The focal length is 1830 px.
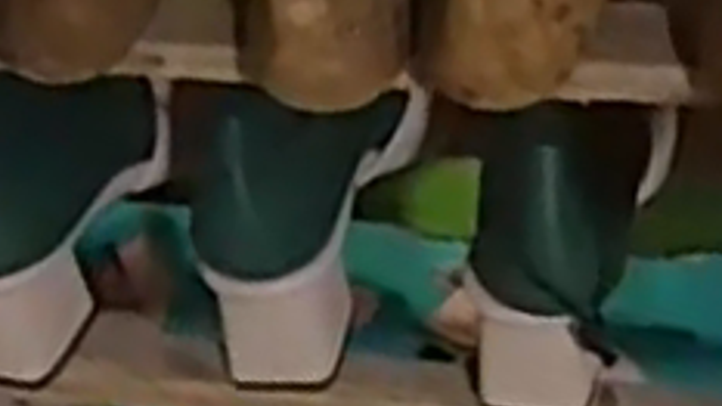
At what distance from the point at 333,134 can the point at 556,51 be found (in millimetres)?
180

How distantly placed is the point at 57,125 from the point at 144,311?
1.373ft

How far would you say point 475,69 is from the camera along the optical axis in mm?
563

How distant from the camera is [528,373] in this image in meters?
0.74

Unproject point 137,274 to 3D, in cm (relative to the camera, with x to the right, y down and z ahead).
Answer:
(-13.8, 4.4, 117.3)

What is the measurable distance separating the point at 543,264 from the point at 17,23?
0.691ft

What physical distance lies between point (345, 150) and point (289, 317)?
73mm

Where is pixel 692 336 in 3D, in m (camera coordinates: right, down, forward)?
(0.194, 0.079, 1.064)

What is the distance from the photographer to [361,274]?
1.14 m

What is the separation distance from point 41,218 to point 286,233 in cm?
10.7

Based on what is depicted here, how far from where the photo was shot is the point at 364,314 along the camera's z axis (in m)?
1.14

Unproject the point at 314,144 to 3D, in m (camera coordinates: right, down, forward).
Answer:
(-0.018, -0.023, 0.733)

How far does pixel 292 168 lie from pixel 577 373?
142mm

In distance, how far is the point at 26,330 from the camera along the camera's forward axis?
2.600 feet

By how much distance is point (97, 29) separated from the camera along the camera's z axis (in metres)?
0.62

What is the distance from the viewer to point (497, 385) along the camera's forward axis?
2.432 ft

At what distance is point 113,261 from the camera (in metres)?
1.18

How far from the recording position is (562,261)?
26.99 inches
